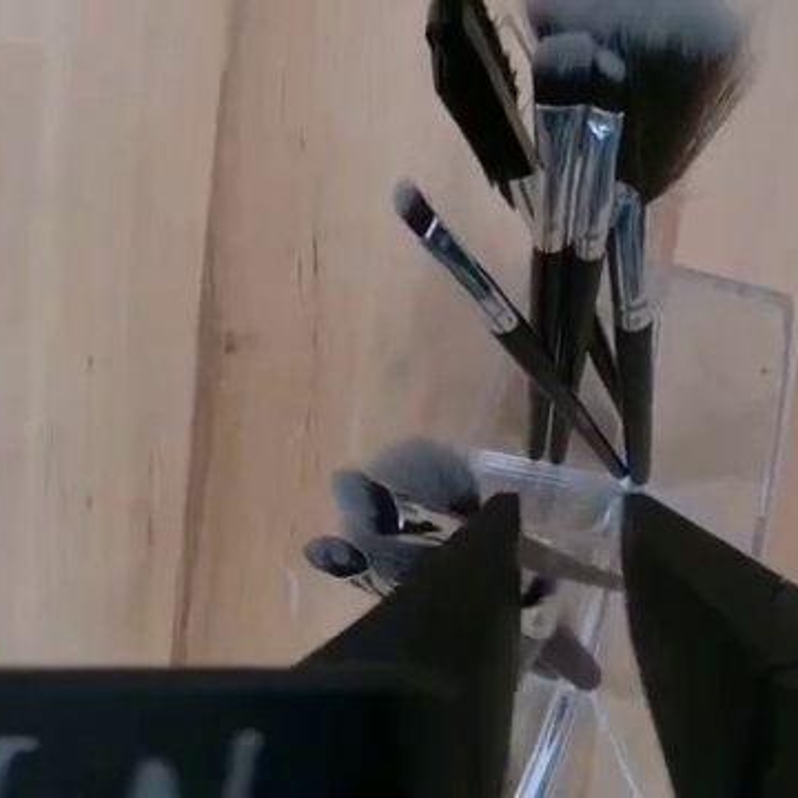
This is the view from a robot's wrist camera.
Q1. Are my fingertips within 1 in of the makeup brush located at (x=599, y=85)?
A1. No

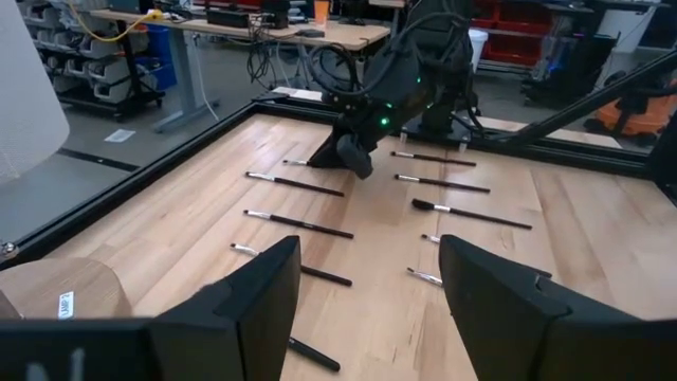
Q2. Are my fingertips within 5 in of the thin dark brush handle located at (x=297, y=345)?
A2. No

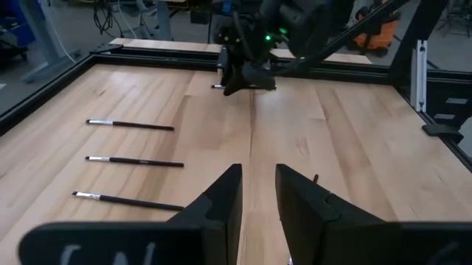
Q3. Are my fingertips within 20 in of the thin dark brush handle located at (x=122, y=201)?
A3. Yes

